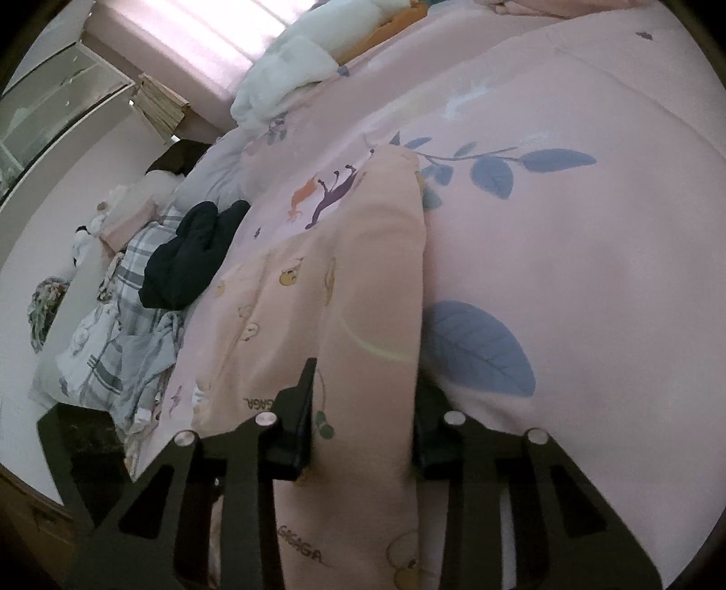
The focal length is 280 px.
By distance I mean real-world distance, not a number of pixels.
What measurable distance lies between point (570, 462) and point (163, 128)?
67.20 inches

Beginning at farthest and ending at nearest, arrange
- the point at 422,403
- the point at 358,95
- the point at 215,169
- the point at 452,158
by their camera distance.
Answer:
1. the point at 215,169
2. the point at 358,95
3. the point at 452,158
4. the point at 422,403

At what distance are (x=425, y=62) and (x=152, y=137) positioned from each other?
1511 millimetres

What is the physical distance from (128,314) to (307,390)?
70.6cm

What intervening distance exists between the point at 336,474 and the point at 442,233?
10.5 cm

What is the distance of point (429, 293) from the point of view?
10.8 centimetres

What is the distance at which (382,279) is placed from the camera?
99 millimetres

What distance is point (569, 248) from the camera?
74mm

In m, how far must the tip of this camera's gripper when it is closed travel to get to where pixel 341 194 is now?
0.164

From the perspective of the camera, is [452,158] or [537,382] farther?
[452,158]

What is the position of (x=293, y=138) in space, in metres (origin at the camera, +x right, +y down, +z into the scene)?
(-0.135, -0.308, 0.467)

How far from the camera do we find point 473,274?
0.098 metres

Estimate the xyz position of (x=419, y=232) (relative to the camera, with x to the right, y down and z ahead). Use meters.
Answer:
(0.024, -0.027, 0.115)

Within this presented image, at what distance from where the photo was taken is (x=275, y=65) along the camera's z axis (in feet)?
1.252

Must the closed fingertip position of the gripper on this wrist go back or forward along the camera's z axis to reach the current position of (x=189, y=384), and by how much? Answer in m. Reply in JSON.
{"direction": "forward", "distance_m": 0.159}

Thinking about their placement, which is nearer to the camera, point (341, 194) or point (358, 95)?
point (341, 194)

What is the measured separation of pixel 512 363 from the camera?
7.2 cm

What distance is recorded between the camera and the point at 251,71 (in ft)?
1.424

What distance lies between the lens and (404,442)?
7.1cm

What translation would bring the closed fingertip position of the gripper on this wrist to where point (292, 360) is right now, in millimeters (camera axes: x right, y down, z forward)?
(-35, -6, 1)

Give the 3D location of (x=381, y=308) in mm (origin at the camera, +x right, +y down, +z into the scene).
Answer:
(6, 4, 93)

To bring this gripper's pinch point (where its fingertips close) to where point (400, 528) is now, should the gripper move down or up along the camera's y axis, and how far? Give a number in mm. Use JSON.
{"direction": "down", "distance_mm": 32}

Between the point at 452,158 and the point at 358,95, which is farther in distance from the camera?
the point at 358,95

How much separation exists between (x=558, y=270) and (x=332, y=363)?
0.263 ft

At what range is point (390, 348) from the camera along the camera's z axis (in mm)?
86

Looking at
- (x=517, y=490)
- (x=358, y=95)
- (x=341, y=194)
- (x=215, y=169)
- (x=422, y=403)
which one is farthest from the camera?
(x=215, y=169)

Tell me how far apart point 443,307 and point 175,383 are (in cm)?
41.5
